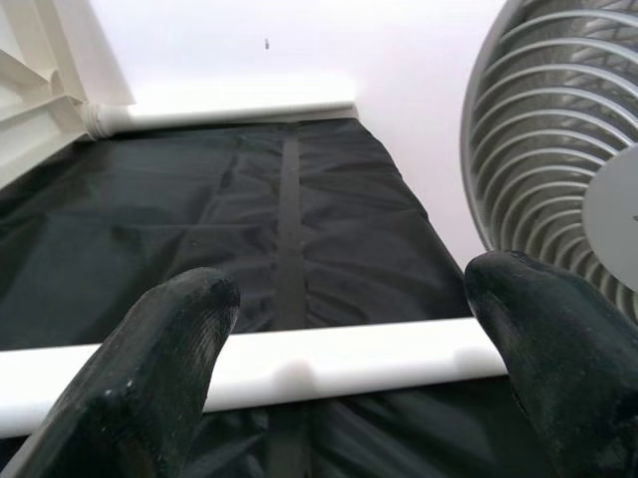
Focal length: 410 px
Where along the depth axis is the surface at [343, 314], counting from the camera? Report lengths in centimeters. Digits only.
23.1
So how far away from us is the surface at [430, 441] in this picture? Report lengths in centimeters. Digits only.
15.9
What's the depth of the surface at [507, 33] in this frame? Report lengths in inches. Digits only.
7.0
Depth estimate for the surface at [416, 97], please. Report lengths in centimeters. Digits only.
54.3
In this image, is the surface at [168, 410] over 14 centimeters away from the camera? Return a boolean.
False
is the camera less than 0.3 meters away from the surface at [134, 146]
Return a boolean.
False
